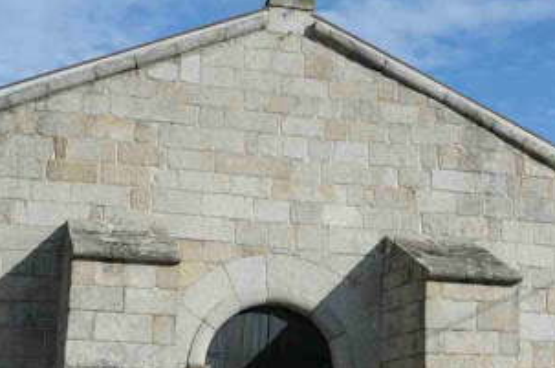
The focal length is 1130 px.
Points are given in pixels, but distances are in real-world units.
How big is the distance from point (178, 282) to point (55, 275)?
1328 millimetres

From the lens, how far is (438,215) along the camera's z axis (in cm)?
1332

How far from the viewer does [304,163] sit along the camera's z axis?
13111mm

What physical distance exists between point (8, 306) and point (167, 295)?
78.2 inches

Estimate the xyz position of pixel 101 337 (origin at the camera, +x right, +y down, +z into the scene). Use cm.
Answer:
(-169, 148, 1098)

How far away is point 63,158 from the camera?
41.1 ft

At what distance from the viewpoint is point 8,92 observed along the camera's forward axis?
491 inches

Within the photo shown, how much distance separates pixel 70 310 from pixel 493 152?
5.58m

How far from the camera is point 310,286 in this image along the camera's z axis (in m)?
12.7

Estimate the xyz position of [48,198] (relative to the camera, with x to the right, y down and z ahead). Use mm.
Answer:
(-2470, 161, 12408)

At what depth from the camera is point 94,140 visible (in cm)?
1264

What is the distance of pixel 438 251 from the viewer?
12.6 m

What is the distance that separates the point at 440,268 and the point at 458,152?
2.18 metres

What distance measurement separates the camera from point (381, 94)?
44.5 feet

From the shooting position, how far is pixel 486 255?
1259cm

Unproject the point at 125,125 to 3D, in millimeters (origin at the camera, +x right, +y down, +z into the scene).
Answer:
(-1688, -651, 12744)

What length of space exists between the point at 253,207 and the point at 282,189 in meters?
0.41

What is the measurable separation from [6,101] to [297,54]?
11.1ft
